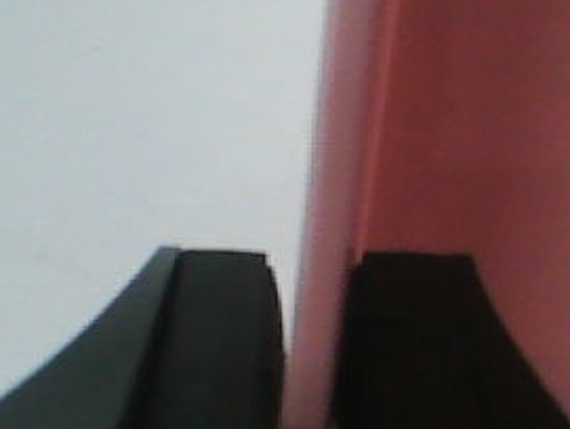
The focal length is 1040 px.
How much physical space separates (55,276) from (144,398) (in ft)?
0.41

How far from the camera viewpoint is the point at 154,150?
19.9cm

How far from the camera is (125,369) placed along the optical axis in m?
0.09

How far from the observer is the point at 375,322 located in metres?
0.10

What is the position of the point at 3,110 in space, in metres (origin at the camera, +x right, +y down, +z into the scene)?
(-0.053, -0.020, 0.195)

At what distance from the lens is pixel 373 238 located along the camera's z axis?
214 mm

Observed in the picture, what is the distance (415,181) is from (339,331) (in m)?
0.10

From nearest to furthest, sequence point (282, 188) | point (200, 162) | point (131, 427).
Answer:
point (131, 427) < point (282, 188) < point (200, 162)

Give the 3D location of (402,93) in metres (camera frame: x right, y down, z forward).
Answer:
(0.023, -0.023, 0.200)

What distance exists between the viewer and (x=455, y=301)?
0.10 meters

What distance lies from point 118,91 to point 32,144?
19 mm

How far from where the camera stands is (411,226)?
19.9 cm

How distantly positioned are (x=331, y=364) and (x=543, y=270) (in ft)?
0.32

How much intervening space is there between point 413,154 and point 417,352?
10.8 cm

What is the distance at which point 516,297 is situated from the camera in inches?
7.49

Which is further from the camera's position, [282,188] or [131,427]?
[282,188]

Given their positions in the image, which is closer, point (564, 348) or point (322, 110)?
point (564, 348)

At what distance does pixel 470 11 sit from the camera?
18.9 centimetres

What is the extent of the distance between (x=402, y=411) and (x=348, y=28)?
13.2cm

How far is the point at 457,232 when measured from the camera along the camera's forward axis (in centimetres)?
18.9

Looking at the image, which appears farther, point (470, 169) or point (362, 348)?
point (470, 169)

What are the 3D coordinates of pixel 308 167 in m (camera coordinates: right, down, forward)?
(0.005, -0.009, 0.202)

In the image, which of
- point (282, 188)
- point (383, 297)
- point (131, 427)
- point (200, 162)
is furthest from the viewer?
point (200, 162)
